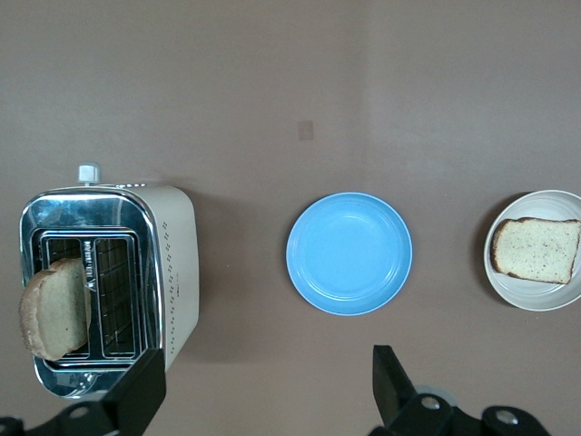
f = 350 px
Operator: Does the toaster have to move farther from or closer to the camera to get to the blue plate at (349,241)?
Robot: Farther.
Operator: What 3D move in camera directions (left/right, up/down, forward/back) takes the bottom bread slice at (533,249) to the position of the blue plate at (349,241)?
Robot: Left 29.6cm, up 1.3cm and forward 0.4cm.
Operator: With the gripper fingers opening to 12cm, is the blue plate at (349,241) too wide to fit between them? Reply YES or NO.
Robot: YES.
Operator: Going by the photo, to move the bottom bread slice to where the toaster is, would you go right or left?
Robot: Left.
